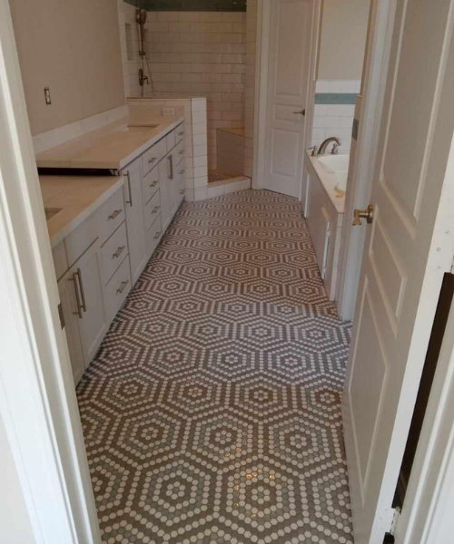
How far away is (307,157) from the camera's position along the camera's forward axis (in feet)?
13.9

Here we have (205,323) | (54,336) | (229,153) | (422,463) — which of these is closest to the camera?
(54,336)

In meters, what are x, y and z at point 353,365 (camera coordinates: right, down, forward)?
(0.48, 0.36, 1.69)

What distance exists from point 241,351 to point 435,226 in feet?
5.39

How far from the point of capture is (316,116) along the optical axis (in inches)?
173

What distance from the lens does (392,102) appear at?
51.4 inches

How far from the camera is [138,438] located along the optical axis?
183 cm

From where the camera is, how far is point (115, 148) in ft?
9.65

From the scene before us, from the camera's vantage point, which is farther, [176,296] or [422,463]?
[176,296]

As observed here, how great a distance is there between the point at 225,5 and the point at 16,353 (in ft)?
20.1

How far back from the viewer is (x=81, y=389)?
2.10 m

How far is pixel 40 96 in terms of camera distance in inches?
111

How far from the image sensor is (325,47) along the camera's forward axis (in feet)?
13.5

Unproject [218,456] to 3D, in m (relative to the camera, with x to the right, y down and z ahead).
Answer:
(-0.03, 0.72, 1.74)

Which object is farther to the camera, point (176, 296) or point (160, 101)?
point (160, 101)

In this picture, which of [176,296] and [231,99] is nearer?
[176,296]

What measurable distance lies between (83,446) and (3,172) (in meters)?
0.60

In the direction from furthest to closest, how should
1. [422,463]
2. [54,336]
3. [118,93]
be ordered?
[118,93] > [422,463] > [54,336]

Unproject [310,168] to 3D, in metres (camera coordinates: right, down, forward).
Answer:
(0.76, -0.95, 4.05)

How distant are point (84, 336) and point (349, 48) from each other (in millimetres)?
3586

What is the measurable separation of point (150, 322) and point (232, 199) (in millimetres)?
2747

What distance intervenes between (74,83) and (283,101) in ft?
7.61

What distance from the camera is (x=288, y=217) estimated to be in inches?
176
